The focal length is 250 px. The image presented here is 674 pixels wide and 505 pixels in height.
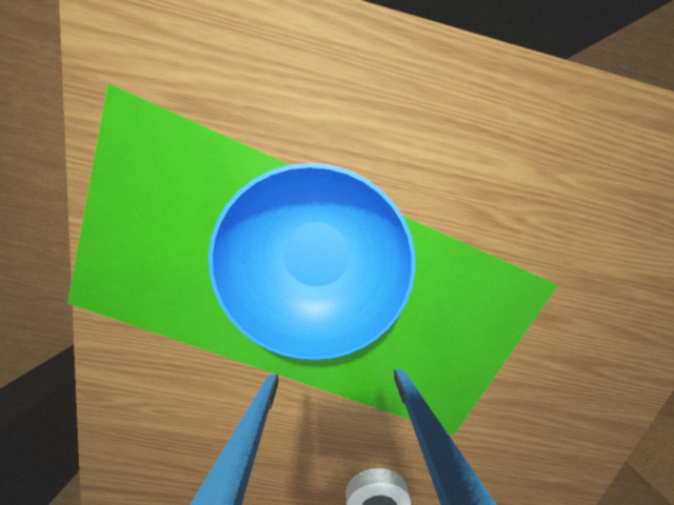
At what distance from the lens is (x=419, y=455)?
1.137 feet

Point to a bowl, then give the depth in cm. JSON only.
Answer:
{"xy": [312, 261], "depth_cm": 26.8}

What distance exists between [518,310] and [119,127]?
46.6 centimetres

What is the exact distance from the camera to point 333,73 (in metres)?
0.228

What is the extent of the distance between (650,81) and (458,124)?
1.392m

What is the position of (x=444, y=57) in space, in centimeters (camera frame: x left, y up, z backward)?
(-9.9, 17.9, -22.6)

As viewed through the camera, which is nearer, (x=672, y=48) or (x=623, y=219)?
(x=623, y=219)

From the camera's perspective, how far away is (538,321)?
29.7 cm

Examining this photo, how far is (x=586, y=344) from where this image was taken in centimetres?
30.6

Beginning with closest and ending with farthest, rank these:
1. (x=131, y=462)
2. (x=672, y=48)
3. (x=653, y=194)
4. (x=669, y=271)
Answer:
(x=653, y=194)
(x=669, y=271)
(x=131, y=462)
(x=672, y=48)

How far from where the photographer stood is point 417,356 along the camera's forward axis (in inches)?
12.00

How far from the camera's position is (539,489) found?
36.8 cm

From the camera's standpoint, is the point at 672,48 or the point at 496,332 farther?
the point at 672,48

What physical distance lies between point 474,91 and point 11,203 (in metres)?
1.658

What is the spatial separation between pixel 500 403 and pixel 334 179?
1.185 feet

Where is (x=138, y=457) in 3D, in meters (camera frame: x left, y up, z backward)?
(0.272, -0.281, -0.338)

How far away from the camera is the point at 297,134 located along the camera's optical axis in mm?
240

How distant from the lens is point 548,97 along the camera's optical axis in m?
0.236
